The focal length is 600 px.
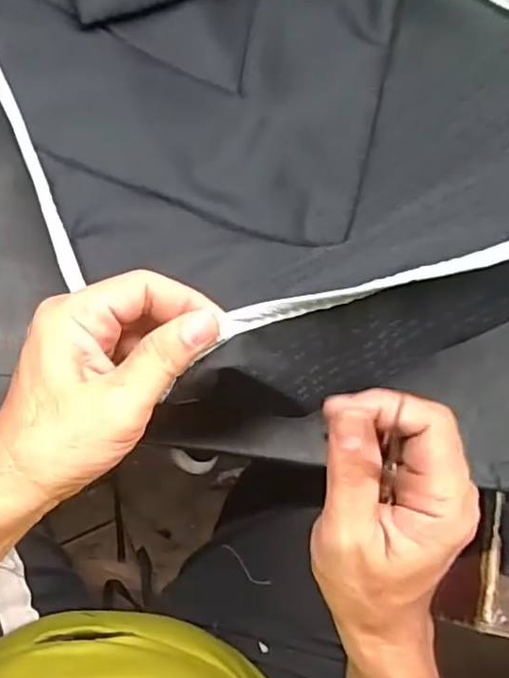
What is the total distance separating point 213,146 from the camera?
408mm

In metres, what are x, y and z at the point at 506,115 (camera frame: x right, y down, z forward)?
(0.126, -0.114, 0.383)

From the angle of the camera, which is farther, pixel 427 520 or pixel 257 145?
pixel 257 145

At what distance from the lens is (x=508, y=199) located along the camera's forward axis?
348 millimetres

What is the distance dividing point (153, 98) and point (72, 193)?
0.09 m

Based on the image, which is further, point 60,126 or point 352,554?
point 60,126

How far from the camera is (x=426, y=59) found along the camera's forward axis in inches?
16.98

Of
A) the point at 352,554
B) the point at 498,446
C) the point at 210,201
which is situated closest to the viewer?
the point at 352,554

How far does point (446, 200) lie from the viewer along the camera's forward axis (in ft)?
1.18

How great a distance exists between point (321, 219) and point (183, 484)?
847mm

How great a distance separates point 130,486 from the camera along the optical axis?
1162 mm

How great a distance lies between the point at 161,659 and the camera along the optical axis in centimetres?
35.1

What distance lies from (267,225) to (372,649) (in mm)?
248

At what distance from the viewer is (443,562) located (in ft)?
0.97

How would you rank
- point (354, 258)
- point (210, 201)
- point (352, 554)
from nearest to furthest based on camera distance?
point (352, 554)
point (354, 258)
point (210, 201)

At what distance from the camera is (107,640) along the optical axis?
1.169 feet

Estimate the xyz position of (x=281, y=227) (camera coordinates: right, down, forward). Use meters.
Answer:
(0.010, -0.064, 0.392)

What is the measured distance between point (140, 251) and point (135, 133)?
3.17 inches

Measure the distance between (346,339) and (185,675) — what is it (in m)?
0.22

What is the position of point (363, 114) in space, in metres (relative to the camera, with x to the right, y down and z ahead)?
(0.059, -0.136, 0.428)

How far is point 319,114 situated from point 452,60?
78 millimetres

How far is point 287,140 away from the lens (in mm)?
416

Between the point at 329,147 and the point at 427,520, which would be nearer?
the point at 427,520
